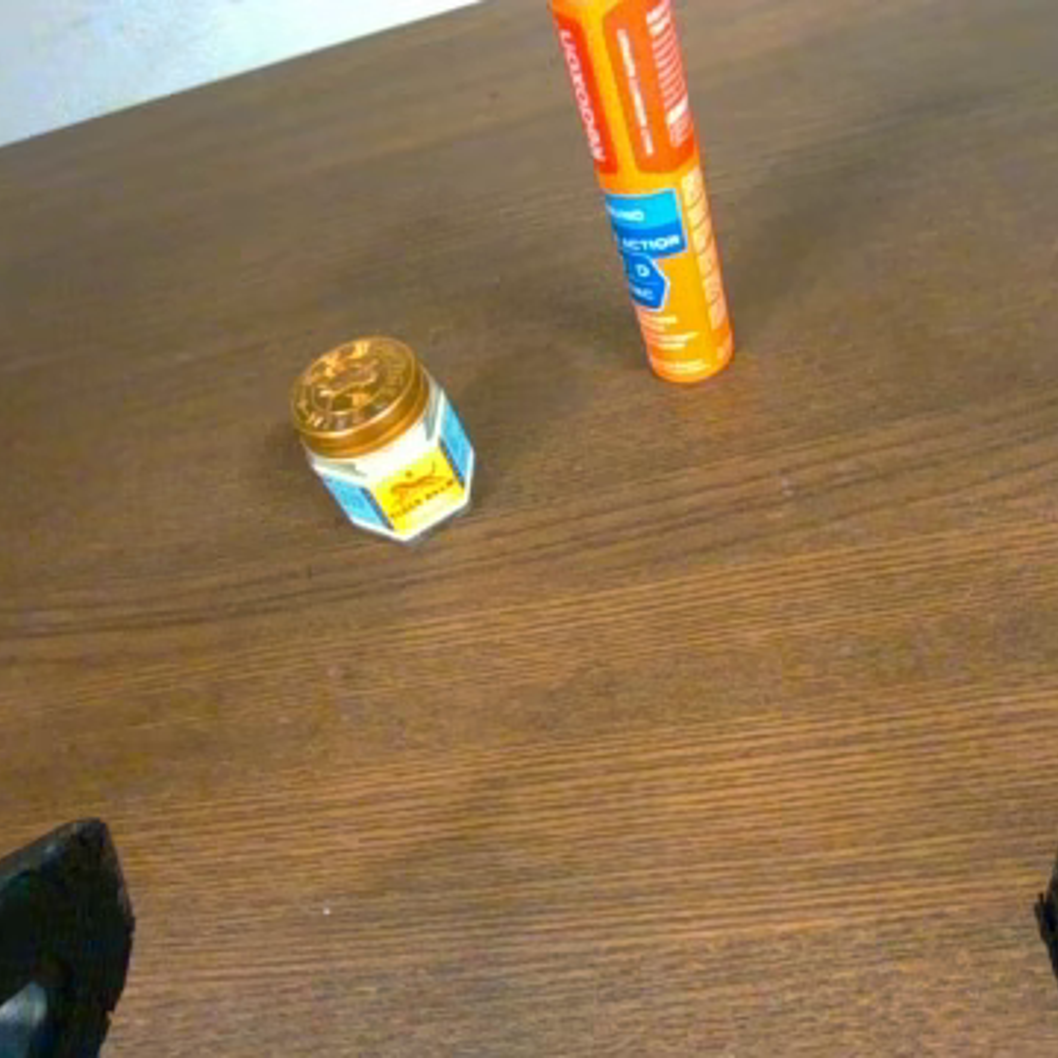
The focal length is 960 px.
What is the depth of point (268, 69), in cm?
56.3
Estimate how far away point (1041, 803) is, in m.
0.20
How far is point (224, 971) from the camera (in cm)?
22.4
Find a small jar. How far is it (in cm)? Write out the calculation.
Position in the image: (374, 415)
Edge pixels: (333, 352), (434, 528)
Span in pixels = √((434 − 333)² + (528 − 352)²) = 203 px
Actual span ≈ 5.9 cm
Distance = focal length × actual span / span in pixels = 960 × 5.9 / 203 = 27.9 cm
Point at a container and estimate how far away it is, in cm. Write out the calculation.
Position in the image: (668, 245)
Edge pixels: (605, 195), (700, 174)
Span in pixels = √((700 − 605)² + (195 − 174)²) = 97 px
Actual span ≈ 2.6 cm
Distance = focal length × actual span / span in pixels = 960 × 2.6 / 97 = 25.7 cm
